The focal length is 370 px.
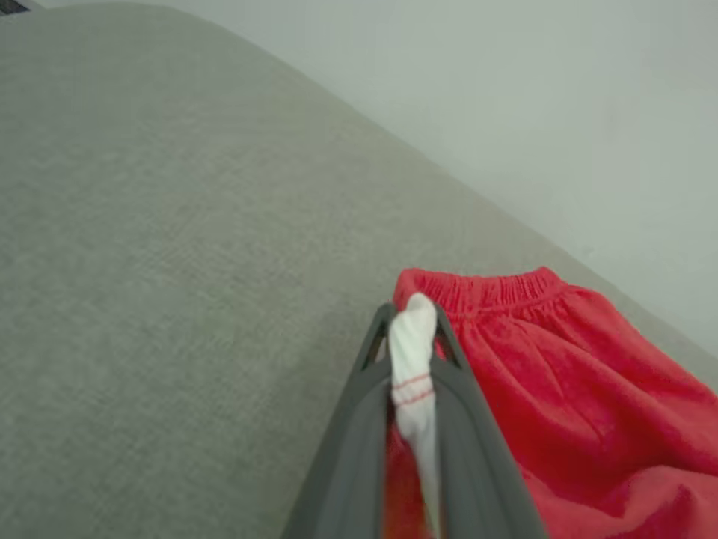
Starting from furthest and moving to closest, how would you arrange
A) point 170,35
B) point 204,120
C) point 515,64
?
point 515,64 > point 170,35 > point 204,120

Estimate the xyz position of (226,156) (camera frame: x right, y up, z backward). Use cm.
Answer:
(-7.8, 6.7, -22.5)

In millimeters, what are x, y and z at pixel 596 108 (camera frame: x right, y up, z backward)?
(314, 215, -447)

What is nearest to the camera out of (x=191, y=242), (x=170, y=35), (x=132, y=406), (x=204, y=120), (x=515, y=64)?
(x=132, y=406)

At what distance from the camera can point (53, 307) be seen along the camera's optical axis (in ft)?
0.465

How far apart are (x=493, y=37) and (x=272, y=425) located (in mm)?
510

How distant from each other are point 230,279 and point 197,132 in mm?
113

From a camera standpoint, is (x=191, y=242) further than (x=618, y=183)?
No

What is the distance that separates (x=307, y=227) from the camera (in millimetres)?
210

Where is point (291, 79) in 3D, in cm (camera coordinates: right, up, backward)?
(-6.1, 16.9, -32.9)

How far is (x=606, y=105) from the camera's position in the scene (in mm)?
440

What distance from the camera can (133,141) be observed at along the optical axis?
0.206 meters

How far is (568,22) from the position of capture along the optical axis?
0.404 metres

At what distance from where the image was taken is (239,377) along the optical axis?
0.148 metres

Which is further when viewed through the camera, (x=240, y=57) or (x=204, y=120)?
(x=240, y=57)

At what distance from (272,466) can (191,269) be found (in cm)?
8.9

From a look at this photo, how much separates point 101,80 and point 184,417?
0.217m

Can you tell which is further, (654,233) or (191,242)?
(654,233)

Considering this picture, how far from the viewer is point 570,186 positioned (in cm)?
52.1

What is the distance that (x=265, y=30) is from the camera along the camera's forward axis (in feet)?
1.816

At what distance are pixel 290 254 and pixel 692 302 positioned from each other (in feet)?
2.183

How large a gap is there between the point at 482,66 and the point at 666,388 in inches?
17.68

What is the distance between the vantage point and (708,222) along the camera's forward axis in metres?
0.472
